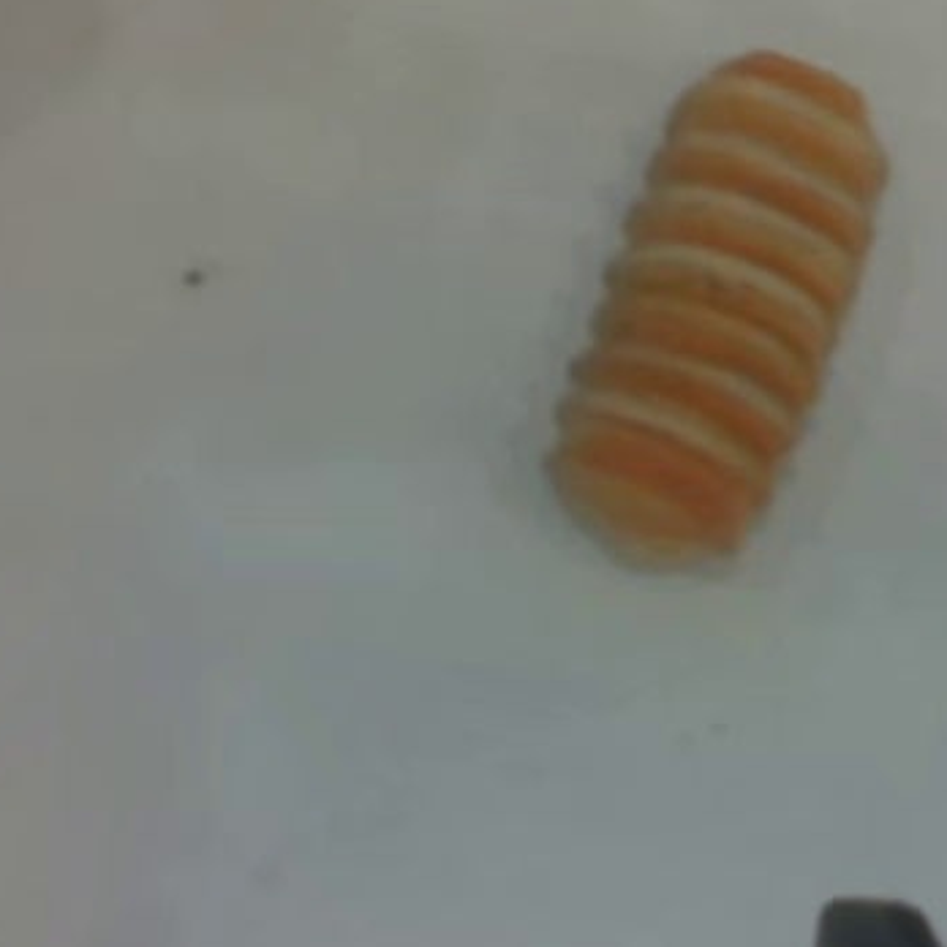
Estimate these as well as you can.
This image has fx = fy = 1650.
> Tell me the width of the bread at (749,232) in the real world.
Approx. 6.0 centimeters
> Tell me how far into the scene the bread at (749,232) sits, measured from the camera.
Approx. 42.8 centimeters
